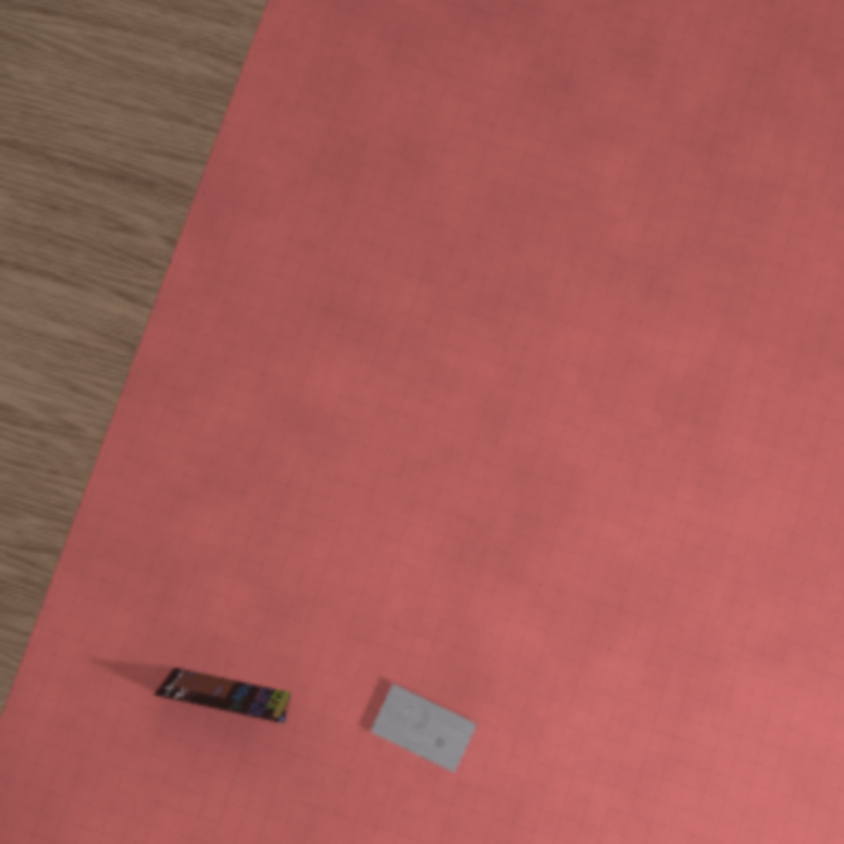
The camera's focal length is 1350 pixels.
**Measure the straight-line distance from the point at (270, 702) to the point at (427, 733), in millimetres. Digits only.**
122

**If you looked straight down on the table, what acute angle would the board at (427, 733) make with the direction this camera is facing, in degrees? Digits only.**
60

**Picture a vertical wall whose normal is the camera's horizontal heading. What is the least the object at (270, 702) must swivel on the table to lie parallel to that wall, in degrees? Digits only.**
12

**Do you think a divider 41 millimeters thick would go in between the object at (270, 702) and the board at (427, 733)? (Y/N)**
Y

